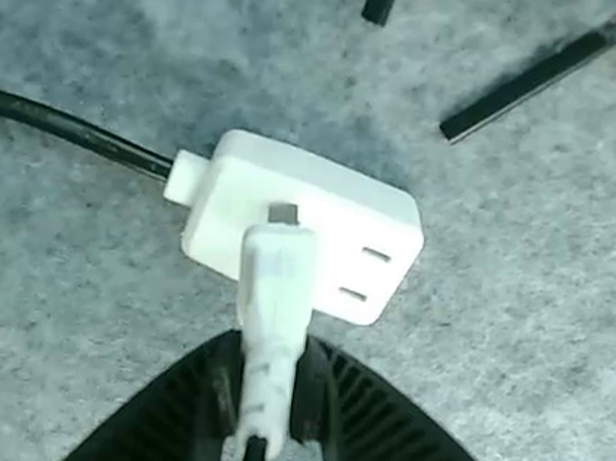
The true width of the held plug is 0.011 m.
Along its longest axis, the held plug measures 0.036 m.
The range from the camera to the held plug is 0.114 m.
